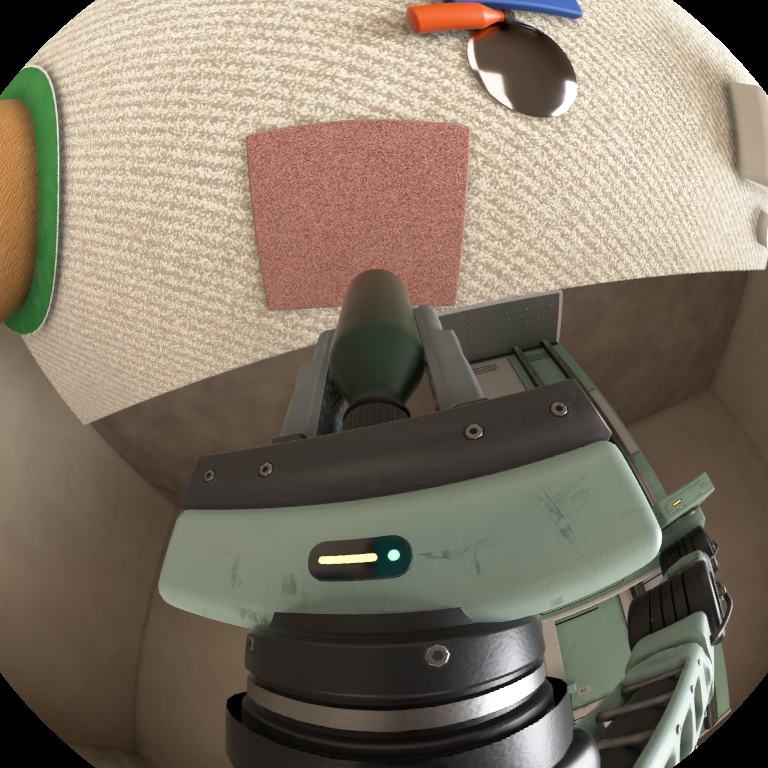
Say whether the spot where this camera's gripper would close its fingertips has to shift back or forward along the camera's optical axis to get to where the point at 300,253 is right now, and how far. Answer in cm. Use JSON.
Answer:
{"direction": "forward", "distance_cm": 20.9}

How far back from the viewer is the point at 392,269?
1.253 feet

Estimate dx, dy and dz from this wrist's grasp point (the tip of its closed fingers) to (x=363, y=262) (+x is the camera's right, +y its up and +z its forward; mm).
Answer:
(-25, 141, 223)

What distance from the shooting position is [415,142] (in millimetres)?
270

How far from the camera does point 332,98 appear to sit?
23.1 centimetres

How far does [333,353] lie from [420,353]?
0.03m

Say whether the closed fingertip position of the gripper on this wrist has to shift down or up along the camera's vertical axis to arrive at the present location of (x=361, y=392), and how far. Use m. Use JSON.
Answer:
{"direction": "down", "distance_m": 0.029}

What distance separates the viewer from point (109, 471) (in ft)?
5.62

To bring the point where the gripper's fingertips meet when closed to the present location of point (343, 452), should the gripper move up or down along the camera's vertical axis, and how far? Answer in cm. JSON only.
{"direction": "down", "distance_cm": 4.2}

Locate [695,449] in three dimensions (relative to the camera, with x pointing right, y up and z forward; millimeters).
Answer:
(2632, -553, 1372)

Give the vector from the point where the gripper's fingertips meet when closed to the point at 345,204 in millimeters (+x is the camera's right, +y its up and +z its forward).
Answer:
(-47, 204, 171)

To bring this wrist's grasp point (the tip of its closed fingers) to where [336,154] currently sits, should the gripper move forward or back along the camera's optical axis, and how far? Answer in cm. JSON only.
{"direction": "forward", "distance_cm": 12.6}

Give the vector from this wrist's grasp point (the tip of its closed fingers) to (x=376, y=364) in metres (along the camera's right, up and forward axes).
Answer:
(0.000, -0.020, -0.053)

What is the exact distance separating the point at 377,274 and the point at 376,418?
4.26 inches

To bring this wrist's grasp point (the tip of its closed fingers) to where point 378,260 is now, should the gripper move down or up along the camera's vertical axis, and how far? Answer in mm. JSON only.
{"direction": "up", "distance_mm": 143}

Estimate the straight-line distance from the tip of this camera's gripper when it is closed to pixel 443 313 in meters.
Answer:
0.95

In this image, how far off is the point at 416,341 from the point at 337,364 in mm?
31

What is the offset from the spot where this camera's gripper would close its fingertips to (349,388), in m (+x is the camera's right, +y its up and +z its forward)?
(-0.009, -0.028, -0.052)

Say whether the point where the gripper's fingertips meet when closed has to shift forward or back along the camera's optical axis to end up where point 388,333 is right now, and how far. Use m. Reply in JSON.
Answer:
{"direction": "back", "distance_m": 0.047}

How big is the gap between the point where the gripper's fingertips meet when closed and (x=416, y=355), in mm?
48
